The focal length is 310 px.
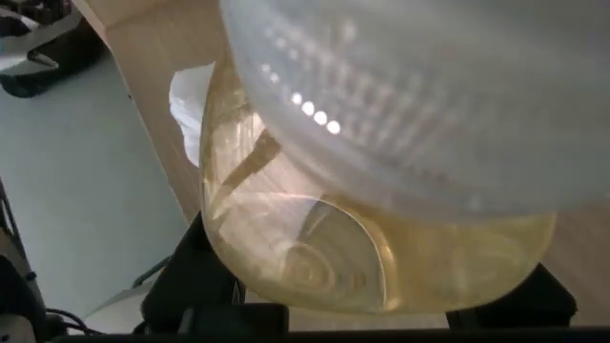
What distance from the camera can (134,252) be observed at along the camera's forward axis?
45.73 inches

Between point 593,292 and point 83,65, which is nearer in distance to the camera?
point 593,292

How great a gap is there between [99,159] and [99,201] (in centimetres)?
21.4

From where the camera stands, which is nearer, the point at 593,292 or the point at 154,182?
the point at 593,292

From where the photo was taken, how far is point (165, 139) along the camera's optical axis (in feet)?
1.610

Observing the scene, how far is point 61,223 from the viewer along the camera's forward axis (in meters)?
1.239

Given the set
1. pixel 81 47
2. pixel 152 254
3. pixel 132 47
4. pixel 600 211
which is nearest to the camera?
pixel 600 211

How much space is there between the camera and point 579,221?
387 millimetres

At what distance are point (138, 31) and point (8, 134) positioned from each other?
1349 millimetres

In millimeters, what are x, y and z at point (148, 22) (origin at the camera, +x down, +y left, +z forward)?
(-313, 331, 653)

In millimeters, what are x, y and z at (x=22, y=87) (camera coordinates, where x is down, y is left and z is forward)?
(-404, 1381, 1506)

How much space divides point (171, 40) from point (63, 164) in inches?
44.53

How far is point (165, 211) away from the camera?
122.2 centimetres

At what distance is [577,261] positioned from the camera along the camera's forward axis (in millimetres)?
380

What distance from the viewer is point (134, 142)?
140.6cm

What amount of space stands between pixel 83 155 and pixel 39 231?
1.164 ft

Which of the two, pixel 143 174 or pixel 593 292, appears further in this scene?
pixel 143 174

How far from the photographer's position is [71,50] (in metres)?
1.540

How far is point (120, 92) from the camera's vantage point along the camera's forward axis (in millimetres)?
1558

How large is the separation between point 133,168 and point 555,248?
1.424 meters

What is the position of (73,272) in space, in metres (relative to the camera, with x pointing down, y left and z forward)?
(0.382, 0.859, 1.144)

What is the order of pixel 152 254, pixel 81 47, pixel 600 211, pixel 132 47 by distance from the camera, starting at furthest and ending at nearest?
pixel 81 47, pixel 152 254, pixel 132 47, pixel 600 211

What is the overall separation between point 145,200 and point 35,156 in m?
0.619
